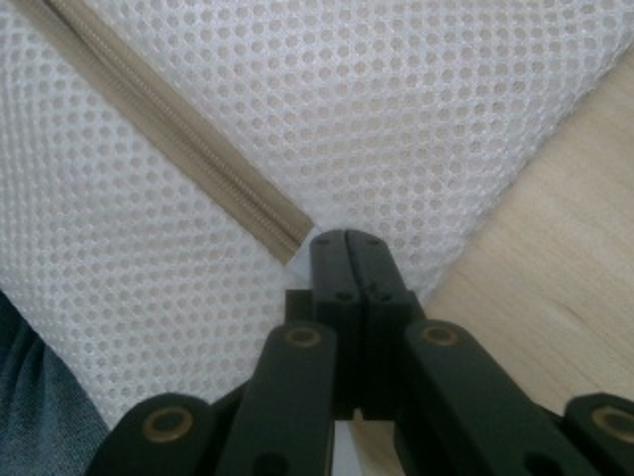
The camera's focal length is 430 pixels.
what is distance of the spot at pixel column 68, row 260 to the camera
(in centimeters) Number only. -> 12.0
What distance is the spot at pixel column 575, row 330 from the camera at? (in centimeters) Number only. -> 10.5
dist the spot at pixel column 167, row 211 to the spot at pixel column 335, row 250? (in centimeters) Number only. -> 5.4
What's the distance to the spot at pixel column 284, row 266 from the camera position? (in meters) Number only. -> 0.113
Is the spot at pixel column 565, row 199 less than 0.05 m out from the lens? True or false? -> false
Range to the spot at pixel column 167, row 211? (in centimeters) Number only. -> 11.6
